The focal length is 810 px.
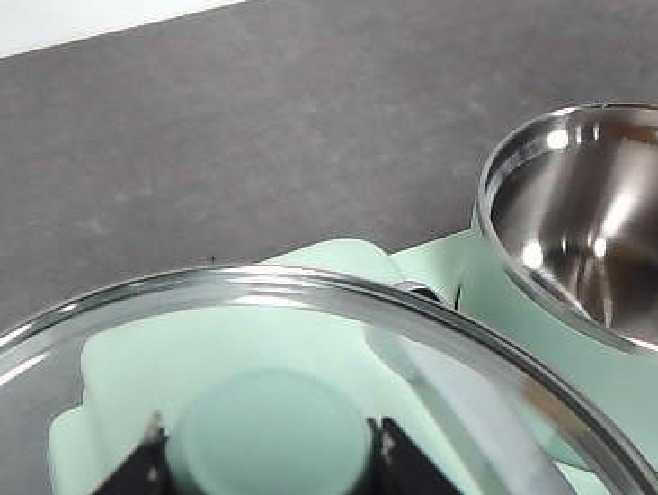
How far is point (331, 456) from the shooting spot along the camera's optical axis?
111 mm

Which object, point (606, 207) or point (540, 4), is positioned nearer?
point (606, 207)

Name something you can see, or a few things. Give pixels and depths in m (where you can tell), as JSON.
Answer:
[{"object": "glass lid", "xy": [45, 438]}, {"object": "steamer", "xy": [655, 276], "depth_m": 0.437}]

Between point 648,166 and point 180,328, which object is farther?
point 648,166

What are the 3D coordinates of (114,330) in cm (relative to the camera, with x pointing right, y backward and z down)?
(-4.9, -18.4, 1.9)

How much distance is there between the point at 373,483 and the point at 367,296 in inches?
3.82

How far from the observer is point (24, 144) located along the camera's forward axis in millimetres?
597

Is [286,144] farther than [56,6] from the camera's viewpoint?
No

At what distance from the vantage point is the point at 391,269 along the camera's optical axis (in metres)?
0.413

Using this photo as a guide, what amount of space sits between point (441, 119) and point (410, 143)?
0.037 metres

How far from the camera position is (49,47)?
682mm

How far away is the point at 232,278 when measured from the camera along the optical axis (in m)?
0.195

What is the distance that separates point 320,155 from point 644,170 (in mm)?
241

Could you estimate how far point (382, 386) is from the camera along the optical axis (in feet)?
0.641

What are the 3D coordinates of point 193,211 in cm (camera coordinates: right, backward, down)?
(-9.3, -55.7, -2.5)

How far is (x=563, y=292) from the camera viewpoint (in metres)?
0.435

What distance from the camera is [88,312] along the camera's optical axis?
0.182 meters

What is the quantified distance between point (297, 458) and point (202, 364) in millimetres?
82
